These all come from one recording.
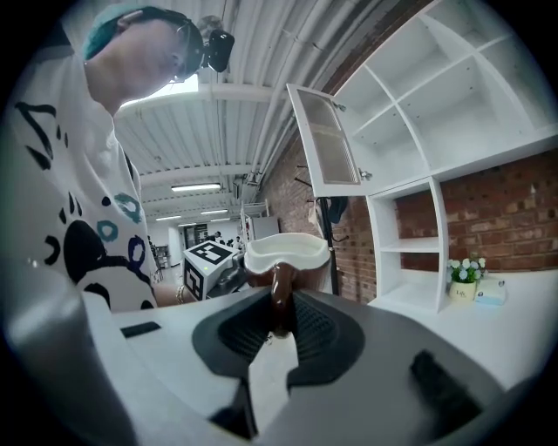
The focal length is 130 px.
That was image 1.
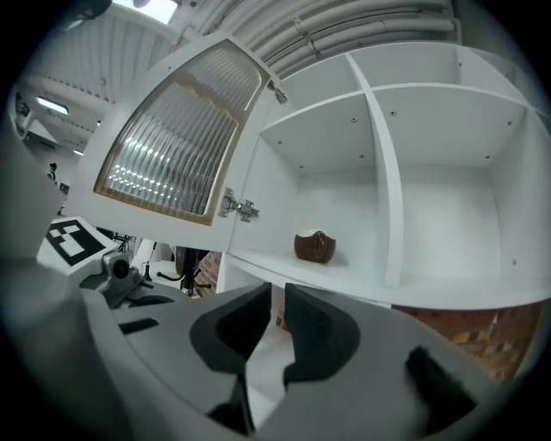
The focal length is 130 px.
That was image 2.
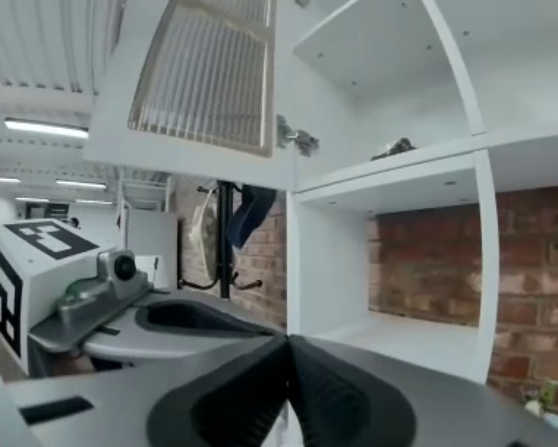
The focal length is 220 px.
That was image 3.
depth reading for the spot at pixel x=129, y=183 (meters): 2.53
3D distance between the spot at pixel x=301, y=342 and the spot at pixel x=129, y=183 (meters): 3.16
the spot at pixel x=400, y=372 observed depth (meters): 0.06
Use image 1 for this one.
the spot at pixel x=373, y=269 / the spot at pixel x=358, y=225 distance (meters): 0.35
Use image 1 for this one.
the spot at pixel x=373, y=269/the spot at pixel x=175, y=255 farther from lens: spot at pixel x=175, y=255
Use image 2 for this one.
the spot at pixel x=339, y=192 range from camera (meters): 0.39
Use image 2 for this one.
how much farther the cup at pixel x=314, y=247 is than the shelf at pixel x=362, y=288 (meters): 0.15
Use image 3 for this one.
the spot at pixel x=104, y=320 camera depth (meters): 0.10
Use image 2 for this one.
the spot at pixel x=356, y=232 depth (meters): 0.33
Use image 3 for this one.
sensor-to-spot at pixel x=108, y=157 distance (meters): 0.22
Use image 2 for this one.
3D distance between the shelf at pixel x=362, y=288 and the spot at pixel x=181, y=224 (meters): 0.27
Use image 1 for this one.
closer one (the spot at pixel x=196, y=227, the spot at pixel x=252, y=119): spot at pixel x=252, y=119
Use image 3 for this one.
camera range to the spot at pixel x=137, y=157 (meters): 0.24
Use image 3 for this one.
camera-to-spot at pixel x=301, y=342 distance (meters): 0.10
